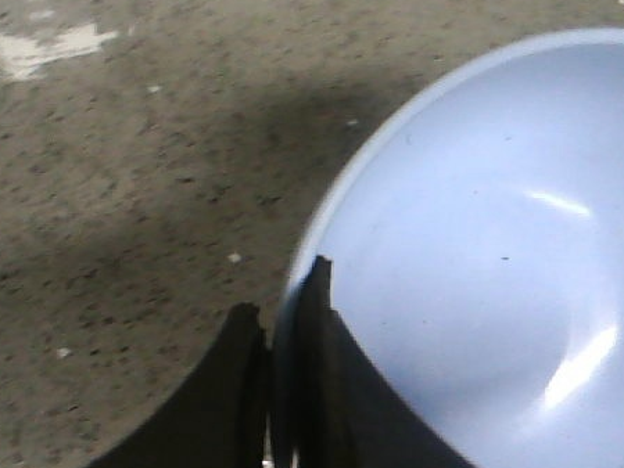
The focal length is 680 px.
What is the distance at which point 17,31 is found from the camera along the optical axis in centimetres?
23.8

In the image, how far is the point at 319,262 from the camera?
0.427ft

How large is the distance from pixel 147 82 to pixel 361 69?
3.33 inches

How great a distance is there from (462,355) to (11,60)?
18.1 centimetres

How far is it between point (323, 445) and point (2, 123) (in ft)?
0.641

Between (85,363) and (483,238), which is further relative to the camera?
(85,363)

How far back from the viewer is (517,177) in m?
0.172

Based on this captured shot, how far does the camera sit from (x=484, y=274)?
177mm

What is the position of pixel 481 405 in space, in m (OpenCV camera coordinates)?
(0.044, 0.044, 0.179)

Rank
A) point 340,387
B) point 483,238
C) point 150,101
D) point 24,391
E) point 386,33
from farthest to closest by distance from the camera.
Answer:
point 386,33
point 150,101
point 24,391
point 483,238
point 340,387

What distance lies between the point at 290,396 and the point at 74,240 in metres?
0.140

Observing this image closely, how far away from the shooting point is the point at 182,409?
85mm

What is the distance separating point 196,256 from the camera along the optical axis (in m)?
0.243

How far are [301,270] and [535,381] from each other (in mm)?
88

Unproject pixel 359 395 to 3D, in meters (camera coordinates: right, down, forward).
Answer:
(0.006, 0.021, 0.091)

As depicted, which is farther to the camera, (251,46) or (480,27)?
(480,27)

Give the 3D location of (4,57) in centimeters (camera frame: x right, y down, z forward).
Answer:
(-10.8, -6.2, 23.6)

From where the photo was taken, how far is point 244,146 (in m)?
0.254

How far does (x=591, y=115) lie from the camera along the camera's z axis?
6.35 inches

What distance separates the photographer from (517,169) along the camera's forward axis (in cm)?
17.1

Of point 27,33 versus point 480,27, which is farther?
point 480,27

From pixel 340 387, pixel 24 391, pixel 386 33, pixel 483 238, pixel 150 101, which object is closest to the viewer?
pixel 340 387

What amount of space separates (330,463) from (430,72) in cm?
22.8
